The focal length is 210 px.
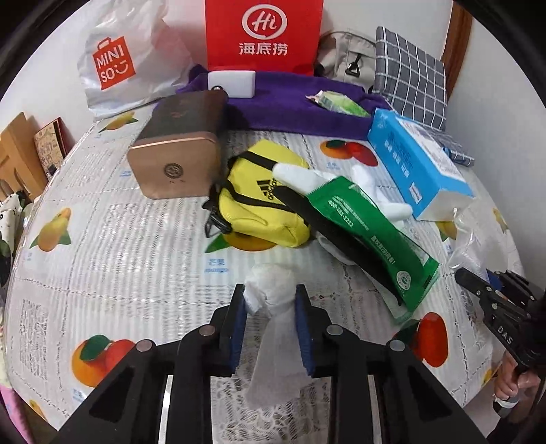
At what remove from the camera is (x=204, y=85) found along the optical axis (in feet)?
1.026

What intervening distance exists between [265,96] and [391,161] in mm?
248

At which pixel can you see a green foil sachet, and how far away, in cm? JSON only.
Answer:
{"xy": [369, 232], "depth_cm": 14.3}

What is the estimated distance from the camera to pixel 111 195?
0.596ft

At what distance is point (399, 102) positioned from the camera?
12.84 inches

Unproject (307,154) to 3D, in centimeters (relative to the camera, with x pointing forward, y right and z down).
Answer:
(23.4, 4.6, -9.9)

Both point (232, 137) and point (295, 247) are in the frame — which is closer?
point (295, 247)

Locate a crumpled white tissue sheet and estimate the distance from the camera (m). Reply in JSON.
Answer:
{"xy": [273, 307], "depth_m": 0.115}

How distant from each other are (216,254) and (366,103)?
0.376 m

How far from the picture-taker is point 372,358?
63 mm

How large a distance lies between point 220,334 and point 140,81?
42.2 centimetres

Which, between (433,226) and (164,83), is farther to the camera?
(164,83)

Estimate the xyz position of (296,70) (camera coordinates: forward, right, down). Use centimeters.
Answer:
(33.8, 5.7, -35.4)

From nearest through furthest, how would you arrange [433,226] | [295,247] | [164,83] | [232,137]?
1. [295,247]
2. [433,226]
3. [232,137]
4. [164,83]

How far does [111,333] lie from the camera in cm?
11.2

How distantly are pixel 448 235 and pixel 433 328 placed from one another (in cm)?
12.5

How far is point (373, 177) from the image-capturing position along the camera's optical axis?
22.7cm

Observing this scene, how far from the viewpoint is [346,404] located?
41 millimetres

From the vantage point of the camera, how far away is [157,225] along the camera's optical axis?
0.547 ft
